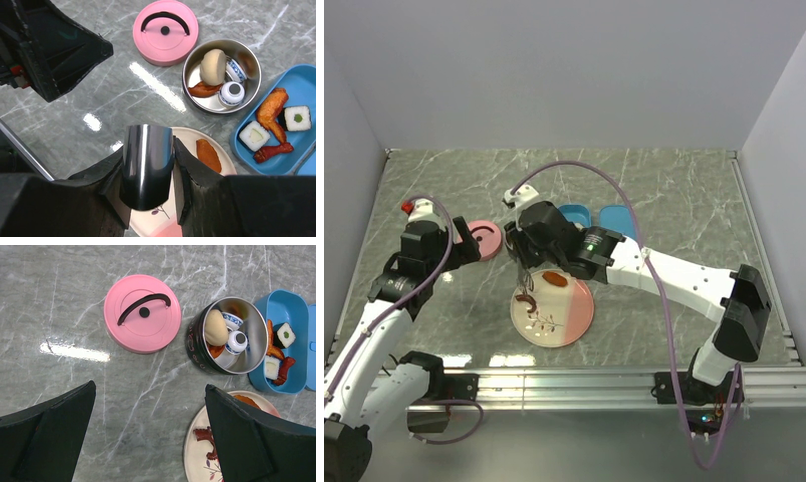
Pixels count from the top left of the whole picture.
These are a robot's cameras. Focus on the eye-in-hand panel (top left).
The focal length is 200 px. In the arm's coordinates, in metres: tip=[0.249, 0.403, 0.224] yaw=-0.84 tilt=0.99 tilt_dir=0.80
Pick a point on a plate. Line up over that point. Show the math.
Plate: at (187, 134)
Where the gripper would land: (154, 141)
Gap right in the image ≈ 0.030 m
Gap up in the image ≈ 0.011 m
Image right, in the arm's axes = (cos(yaw), sin(yaw)) = (cos(-0.84), sin(-0.84)) = (0.667, -0.745)
Image up, in the arm's axes = (-sin(yaw), cos(yaw)) = (0.745, 0.667)
Move = gap right × image right + gap up × image up = 0.030 × (0.667, -0.745) + 0.011 × (0.745, 0.667) = (0.028, -0.015) m
New position = tip + move = (0.249, 0.403) + (0.028, -0.015) = (0.277, 0.388) m
Length of the move = √(0.028² + (-0.015)²) = 0.032 m
Lined up to begin with (within 0.02 m)? 0.032 ≥ 0.02, so no
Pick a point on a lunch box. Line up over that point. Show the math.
Lunch box: at (308, 86)
Where the gripper would land: (154, 141)
Gap right in the image ≈ 0.241 m
Gap up in the image ≈ 0.095 m
Image right, in the arm's axes = (cos(yaw), sin(yaw)) = (cos(-0.84), sin(-0.84)) = (0.667, -0.745)
Image up, in the arm's axes = (-sin(yaw), cos(yaw)) = (0.745, 0.667)
Move = gap right × image right + gap up × image up = 0.241 × (0.667, -0.745) + 0.095 × (0.745, 0.667) = (0.232, -0.116) m
New position = tip + move = (0.249, 0.403) + (0.232, -0.116) = (0.481, 0.287) m
Length of the move = √(0.232² + (-0.116)²) = 0.259 m
Lined up to begin with (within 0.02 m)? 0.259 ≥ 0.02, so no
